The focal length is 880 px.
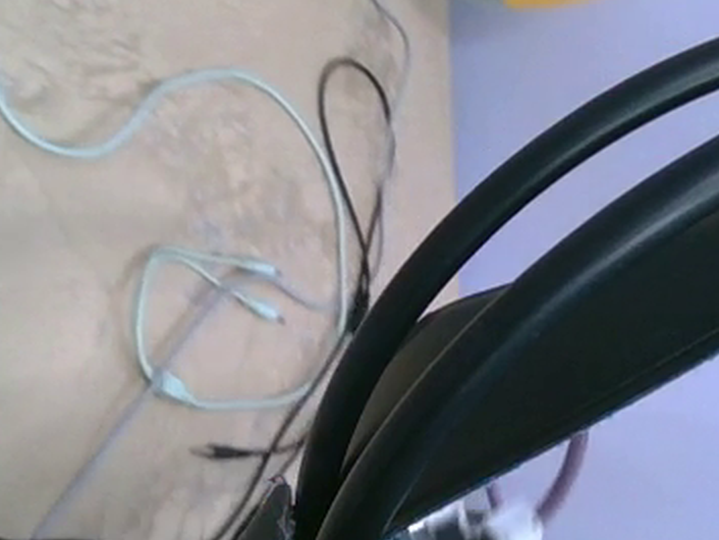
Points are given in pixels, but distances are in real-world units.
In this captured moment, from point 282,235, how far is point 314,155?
7.3 cm

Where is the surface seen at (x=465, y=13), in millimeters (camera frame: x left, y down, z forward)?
(-103, -245, 869)

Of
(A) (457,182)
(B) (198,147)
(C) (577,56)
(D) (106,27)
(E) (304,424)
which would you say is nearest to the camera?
(D) (106,27)

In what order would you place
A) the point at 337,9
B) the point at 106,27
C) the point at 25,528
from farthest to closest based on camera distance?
1. the point at 337,9
2. the point at 106,27
3. the point at 25,528

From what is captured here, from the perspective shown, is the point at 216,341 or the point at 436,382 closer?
the point at 436,382

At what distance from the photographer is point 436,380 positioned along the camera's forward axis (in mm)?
103

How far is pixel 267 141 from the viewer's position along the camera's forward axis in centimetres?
60.6

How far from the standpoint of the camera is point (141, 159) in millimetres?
508

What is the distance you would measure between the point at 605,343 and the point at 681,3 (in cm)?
74.9

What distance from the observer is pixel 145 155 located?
510 mm

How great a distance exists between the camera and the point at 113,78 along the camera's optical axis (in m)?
0.491

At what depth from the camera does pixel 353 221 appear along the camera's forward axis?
69.5 centimetres

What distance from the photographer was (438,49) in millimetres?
821

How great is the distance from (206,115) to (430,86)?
30.5 cm

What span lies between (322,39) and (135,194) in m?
0.226

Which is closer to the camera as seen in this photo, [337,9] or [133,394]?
[133,394]

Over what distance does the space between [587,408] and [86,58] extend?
0.431 meters

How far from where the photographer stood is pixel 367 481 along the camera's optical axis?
0.338 ft

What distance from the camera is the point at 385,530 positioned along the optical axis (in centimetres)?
10.4

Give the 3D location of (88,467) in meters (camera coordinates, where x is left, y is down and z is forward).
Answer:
(0.145, 0.107, 0.467)

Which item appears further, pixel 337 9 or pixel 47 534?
pixel 337 9

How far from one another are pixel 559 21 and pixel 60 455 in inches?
23.52

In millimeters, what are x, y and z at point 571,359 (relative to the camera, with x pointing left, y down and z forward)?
(-25, 11, 103)
